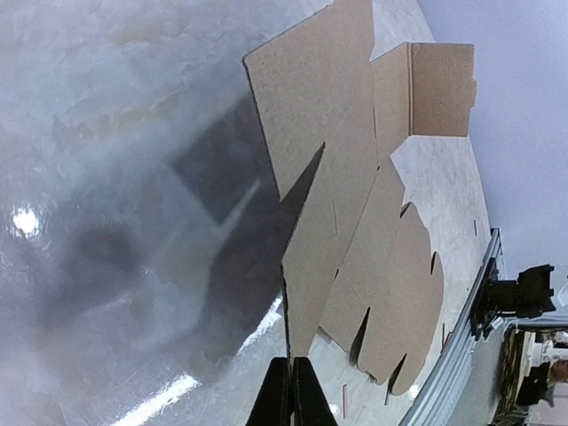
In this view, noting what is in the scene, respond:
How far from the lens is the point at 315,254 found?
14.3cm

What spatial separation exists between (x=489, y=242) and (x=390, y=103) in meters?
0.56

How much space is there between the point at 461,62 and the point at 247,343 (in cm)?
27.2

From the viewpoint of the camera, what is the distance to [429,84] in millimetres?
242

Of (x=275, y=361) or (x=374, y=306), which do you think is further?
(x=374, y=306)

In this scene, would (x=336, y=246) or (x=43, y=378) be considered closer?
(x=43, y=378)

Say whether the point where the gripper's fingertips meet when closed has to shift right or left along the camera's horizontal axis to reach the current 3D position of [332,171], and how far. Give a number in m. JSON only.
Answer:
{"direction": "right", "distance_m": 0.023}

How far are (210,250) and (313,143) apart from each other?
0.09m

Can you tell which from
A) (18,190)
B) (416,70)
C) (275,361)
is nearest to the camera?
(275,361)

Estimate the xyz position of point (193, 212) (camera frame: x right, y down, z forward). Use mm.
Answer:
(-51, -1, 169)

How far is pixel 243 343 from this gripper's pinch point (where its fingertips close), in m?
0.09

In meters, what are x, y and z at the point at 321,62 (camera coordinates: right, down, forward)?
(0.016, -0.065, 0.125)

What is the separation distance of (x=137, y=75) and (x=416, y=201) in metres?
0.31

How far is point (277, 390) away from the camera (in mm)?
73

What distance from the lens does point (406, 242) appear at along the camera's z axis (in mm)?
308

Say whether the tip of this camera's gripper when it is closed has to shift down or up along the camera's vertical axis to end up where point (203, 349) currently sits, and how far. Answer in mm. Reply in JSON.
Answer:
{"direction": "down", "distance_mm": 26}

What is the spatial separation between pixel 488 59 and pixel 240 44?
570 millimetres

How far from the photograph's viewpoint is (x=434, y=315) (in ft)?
1.14

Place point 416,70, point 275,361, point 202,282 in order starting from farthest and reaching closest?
1. point 416,70
2. point 202,282
3. point 275,361

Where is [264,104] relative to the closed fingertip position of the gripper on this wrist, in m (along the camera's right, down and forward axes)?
(-0.008, -0.085, 0.001)

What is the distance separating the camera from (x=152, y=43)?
0.16m

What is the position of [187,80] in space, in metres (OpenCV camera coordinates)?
(-0.059, -0.081, 0.173)

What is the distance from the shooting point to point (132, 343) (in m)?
0.14

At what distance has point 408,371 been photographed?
0.30m

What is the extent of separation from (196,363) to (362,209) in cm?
16.3

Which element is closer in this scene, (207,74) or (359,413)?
(207,74)

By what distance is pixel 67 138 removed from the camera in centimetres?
12.6
